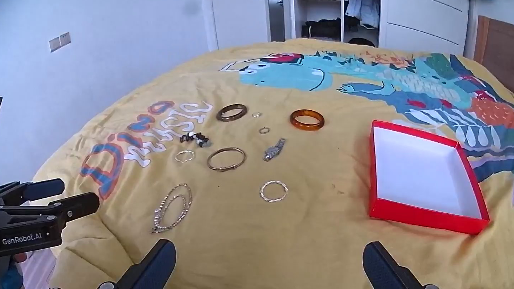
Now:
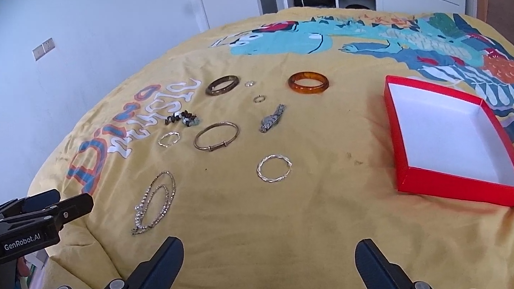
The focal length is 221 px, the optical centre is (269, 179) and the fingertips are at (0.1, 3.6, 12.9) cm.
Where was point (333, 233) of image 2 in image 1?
[316, 244]
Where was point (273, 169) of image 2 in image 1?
[273, 192]
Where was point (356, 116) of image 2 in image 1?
[344, 154]
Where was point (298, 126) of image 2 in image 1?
[295, 158]
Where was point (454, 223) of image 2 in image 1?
[414, 244]
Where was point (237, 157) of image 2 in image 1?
[244, 180]
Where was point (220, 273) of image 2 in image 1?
[226, 267]
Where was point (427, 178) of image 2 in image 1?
[393, 208]
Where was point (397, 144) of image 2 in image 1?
[372, 180]
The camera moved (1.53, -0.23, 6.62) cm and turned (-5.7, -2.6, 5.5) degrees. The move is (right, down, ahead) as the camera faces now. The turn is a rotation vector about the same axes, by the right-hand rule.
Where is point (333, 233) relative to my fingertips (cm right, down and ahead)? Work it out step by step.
In image 1: (316, 244)
Lens distortion: too large to triangulate
Depth ≈ 19.0 cm
Right of the camera ≈ 5.8 cm
Down from the camera ≈ 4.9 cm
From the fingertips = (right, down, depth) - fingertips = (5.8, 4.9, 19.0) - (0.1, 3.6, 12.9) = (5.7, 1.3, 6.1) cm
If I closed now, would that point be between the fingertips? no
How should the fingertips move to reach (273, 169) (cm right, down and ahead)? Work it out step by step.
In image 1: (273, 192)
Lens distortion: small
With the camera's turn undone = (273, 192) rotated by (5.7, 2.6, -5.5) degrees = (283, 169)
Shift in x = 283 - 273 = 10 px
Pixels from centre = 283 - 269 = 14 px
Depth = (focal length · move right - pixels from centre · move ahead) / shift = (221 · 1.53 - 14 · 6.62) / 10 = (338.13 - 92.68) / 10 = 245.45 / 10 = 24.5 cm
Right of the camera = (x - centre x) · depth / focal length = (273 - 269) · 24.5 / 221 = 0.4 cm
Down from the camera = (y - centre y) · depth / focal length = (169 - 179) · 24.5 / 221 = -1.1 cm
From the fingertips = (right, down, depth) - fingertips = (0.4, -1.1, 24.5) - (0.1, 3.6, 12.9) = (0.3, -4.7, 11.6) cm
If I closed now, would that point be between the fingertips? no
